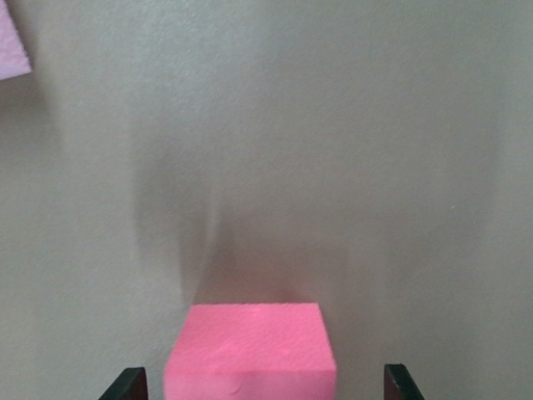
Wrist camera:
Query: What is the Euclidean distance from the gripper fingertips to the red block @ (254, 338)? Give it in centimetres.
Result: 2.0 centimetres
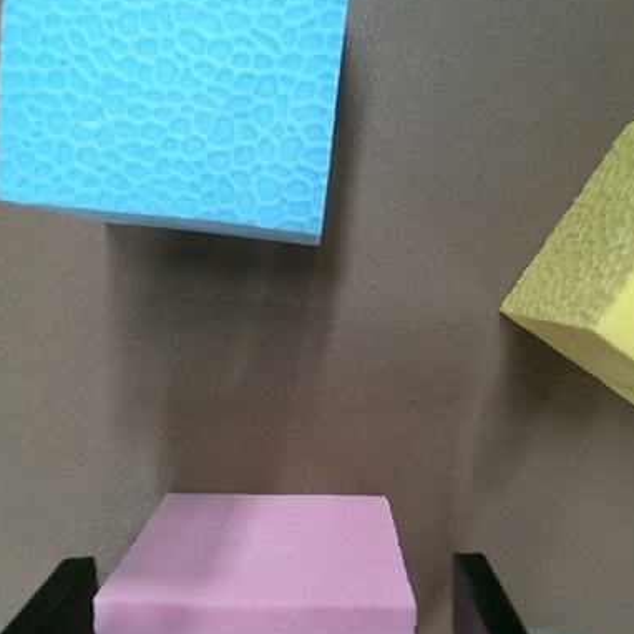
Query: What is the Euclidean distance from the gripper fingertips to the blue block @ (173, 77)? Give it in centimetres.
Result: 11.8 centimetres
